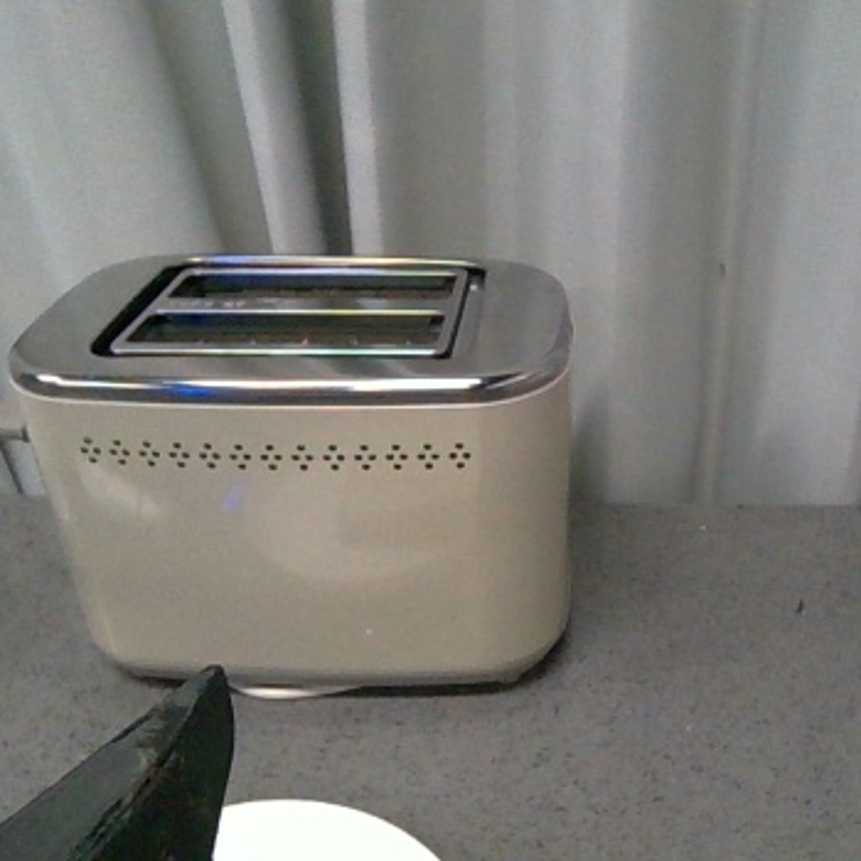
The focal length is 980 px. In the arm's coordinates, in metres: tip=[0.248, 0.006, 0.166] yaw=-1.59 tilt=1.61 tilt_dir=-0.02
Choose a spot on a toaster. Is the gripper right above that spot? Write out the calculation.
Toaster: pixel (306, 456)
Spot straight below the gripper: below the picture
Offset right in the picture ≈ -0.111 m
Offset up in the picture ≈ 0.291 m
Picture right, in the arm's axes = (cos(yaw), sin(yaw)) = (cos(-1.59), sin(-1.59)) = (-0.019, -1.000)
Picture up, in the arm's axes = (-sin(yaw), cos(yaw)) = (1.000, -0.019)
Move = offset right × picture right + offset up × picture up = -0.111 × (-0.019, -1.000) + 0.291 × (1.000, -0.019) = (0.293, 0.105) m
Goal = tip + move = (0.248, 0.006) + (0.293, 0.105) = (0.541, 0.111) m
Distance to move = √(0.293² + 0.105²) = 0.311 m
Lined up (within 0.02 m)? 0.311 ≥ 0.02, so no
